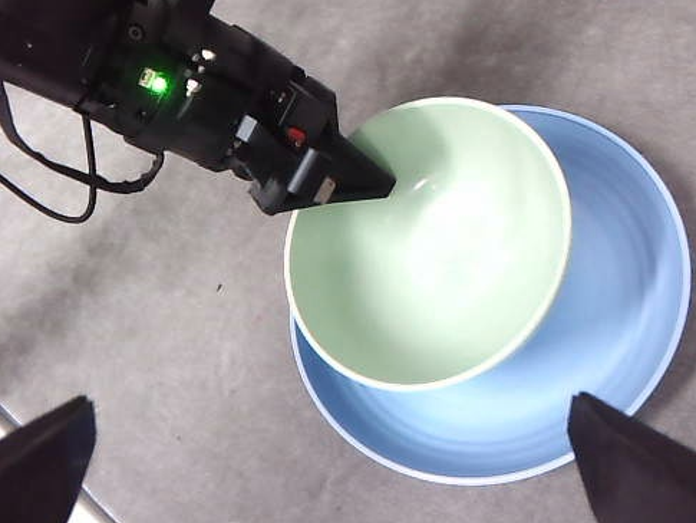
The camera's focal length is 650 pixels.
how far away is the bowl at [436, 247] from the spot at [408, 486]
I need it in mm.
roughly 121 millimetres

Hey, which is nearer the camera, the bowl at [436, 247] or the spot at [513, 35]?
the bowl at [436, 247]

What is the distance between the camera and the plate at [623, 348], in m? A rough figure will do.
roughly 0.30 metres

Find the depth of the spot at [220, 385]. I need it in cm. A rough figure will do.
roughly 39 centimetres

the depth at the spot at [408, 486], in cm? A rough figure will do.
roughly 32 centimetres

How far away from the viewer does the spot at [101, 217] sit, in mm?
roughly 510 millimetres

